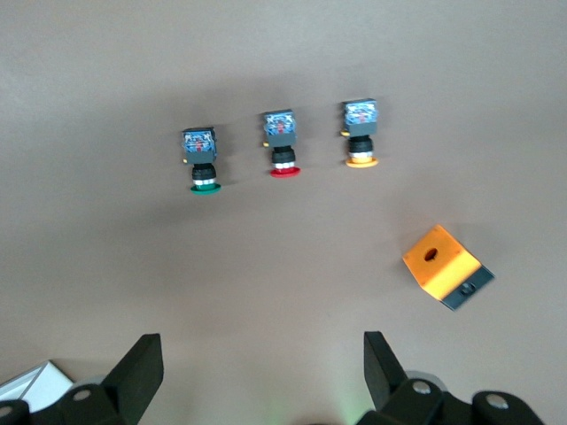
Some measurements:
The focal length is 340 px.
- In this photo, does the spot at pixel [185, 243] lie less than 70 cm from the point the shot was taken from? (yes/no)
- yes
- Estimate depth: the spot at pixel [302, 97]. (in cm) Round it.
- It's about 40 cm away.
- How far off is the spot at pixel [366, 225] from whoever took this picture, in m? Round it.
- Its depth is about 0.48 m.
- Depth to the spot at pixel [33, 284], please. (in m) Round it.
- Roughly 0.50 m.
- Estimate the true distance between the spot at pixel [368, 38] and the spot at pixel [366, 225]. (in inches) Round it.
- Looks like 9 in.
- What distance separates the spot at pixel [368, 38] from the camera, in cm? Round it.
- Close to 38 cm.
